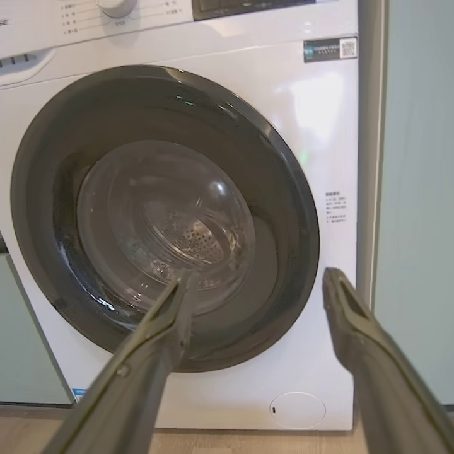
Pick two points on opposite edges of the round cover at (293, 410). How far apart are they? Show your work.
Physical size ~ 10.9 cm
Edge pixels: (271, 410), (325, 410)
Size in the image = 325 - 271 = 54 px
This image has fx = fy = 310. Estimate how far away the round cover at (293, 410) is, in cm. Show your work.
Distance = focal length * physical size / size in the image = 310 * 10.9 / 54 = 62.6 cm
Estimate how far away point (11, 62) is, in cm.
43.1
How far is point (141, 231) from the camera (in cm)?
52.7
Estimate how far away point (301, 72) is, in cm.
41.3
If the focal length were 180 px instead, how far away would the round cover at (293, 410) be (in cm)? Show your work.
Distance = focal length * physical size / size in the image = 180 * 10.9 / 54 = 36.3 cm
